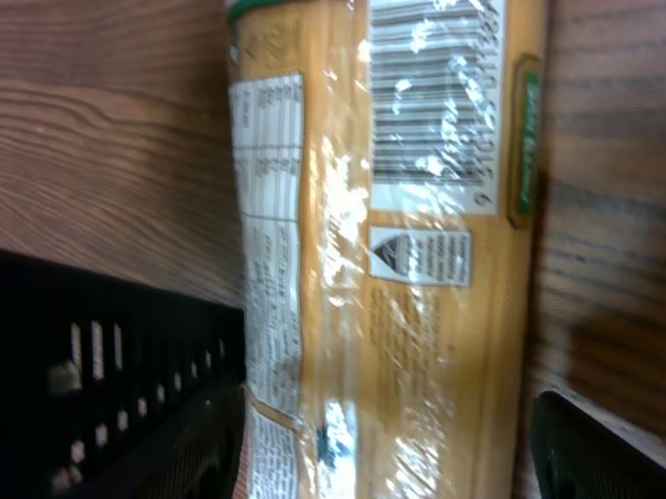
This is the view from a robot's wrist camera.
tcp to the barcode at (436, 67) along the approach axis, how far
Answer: Still 2 cm.
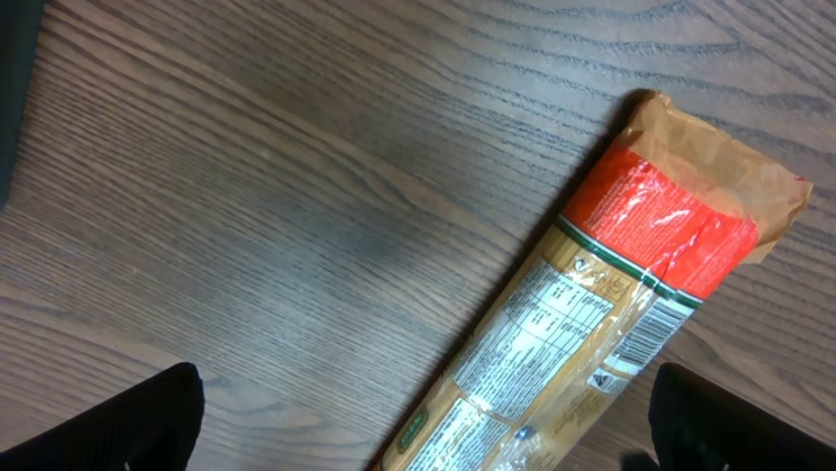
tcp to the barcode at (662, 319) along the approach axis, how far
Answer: Still 9 cm.
